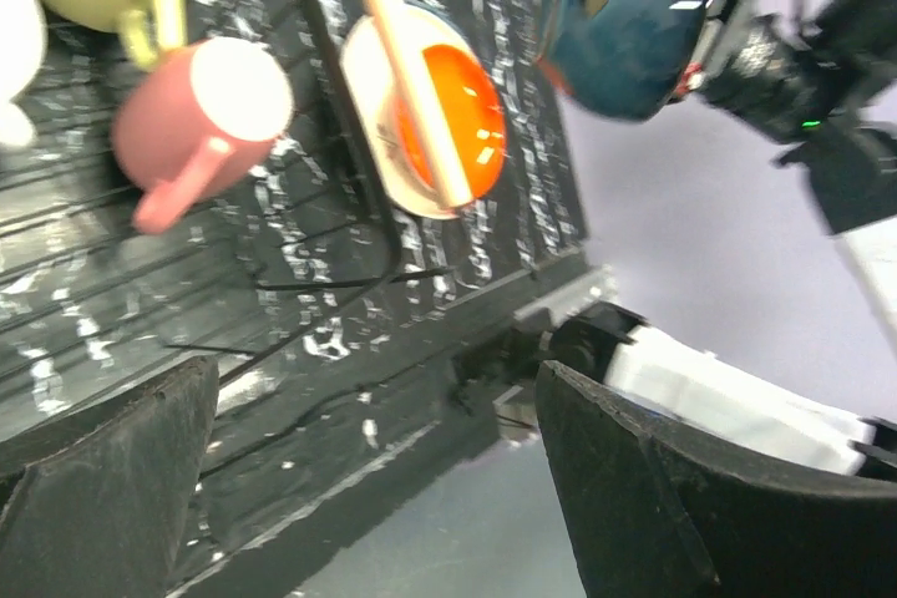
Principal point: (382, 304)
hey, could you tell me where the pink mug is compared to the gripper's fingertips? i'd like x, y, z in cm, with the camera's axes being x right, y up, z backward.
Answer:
(-9.1, 11.4, -13.0)
